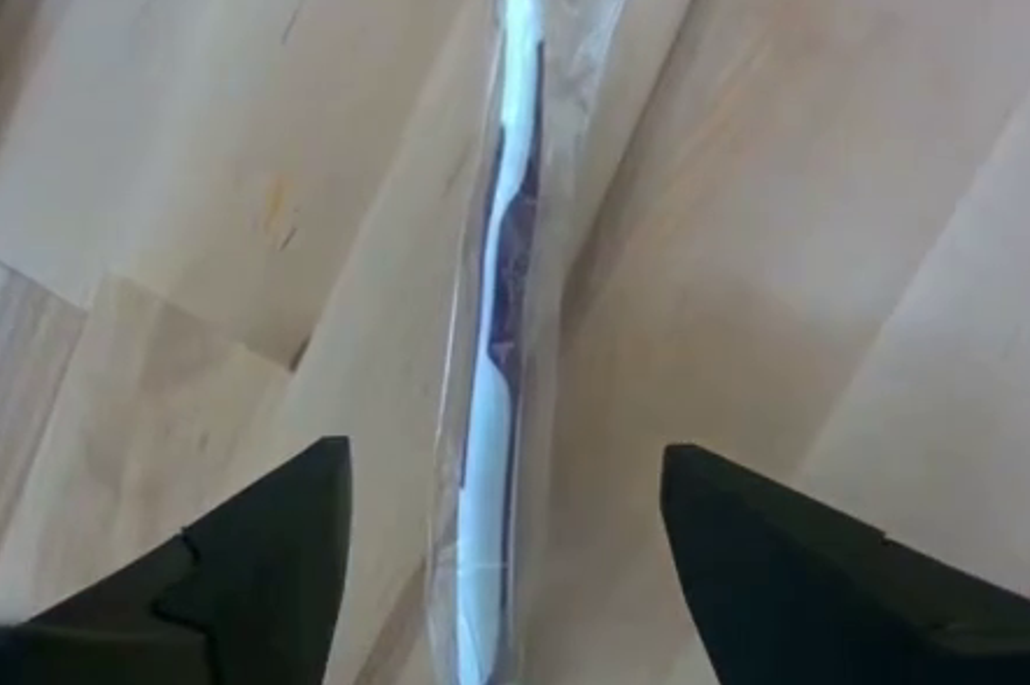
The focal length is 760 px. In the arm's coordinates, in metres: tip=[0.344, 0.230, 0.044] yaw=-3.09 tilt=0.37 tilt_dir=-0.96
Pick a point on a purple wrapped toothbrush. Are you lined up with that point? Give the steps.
Purple wrapped toothbrush: pixel (502, 217)
Where the gripper would land: (526, 443)
Gap right in the image ~ -0.004 m
Gap up in the image ~ 0.039 m
Image right, in the arm's axes = (cos(yaw), sin(yaw)) = (cos(-3.09), sin(-3.09)) = (-0.999, -0.052)
Image up, in the arm's axes = (-sin(yaw), cos(yaw)) = (0.052, -0.999)
Move = gap right * image right + gap up * image up = -0.004 * (-0.999, -0.052) + 0.039 * (0.052, -0.999) = (0.006, -0.039) m
Goal = tip + move = (0.344, 0.230) + (0.006, -0.039) = (0.350, 0.191) m
Length of the move = sqrt(0.006**2 + (-0.039)**2) = 0.039 m
Lined up (within 0.02 m)? 0.039 >= 0.02, so no
